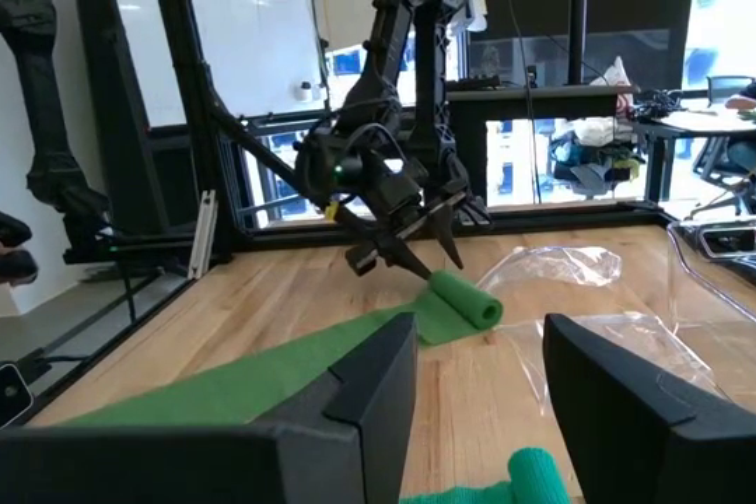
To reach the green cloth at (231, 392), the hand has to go left.
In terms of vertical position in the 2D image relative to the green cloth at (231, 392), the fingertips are further up.
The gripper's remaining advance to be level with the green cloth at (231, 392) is 0.234 meters.
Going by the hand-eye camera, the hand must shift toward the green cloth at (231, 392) down.
